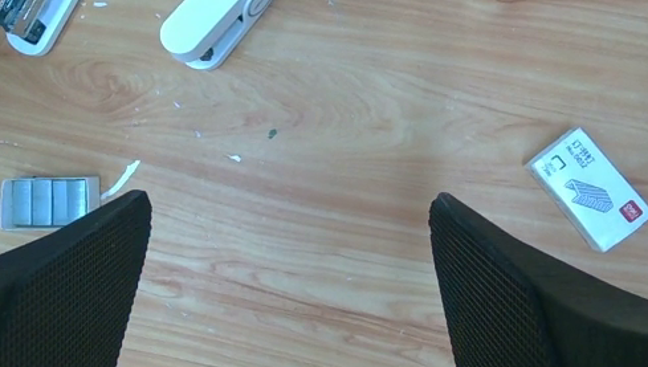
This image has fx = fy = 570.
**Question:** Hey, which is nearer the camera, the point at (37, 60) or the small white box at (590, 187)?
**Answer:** Should be the small white box at (590, 187).

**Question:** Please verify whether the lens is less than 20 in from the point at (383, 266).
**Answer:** Yes.

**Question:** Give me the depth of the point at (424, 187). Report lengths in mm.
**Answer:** Maybe 308 mm.

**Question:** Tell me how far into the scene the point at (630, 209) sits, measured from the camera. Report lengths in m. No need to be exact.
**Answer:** The point at (630, 209) sits about 0.28 m away.

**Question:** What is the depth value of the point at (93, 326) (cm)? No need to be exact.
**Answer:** It's roughly 11 cm from the lens.

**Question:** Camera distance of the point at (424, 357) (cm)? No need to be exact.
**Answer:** Estimated at 31 cm.

